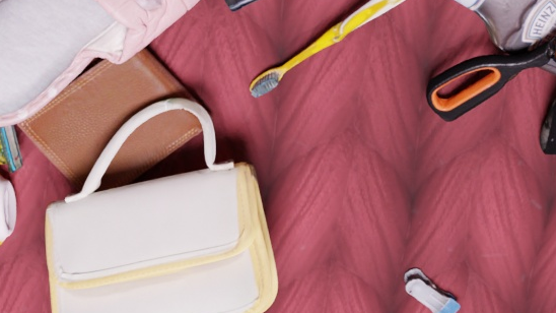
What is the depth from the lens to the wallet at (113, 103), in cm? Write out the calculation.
Edges: (58, 171), (174, 76)
Physical size across the line of sight ≈ 12.1 cm
Apparent size = √((174 − 58)² + (171 − 76)²) = 150 px
Focal length ≈ 930 px
Distance from the camera = focal length × physical size ÷ apparent size = 930 × 12.1 ÷ 150 = 75.0 cm
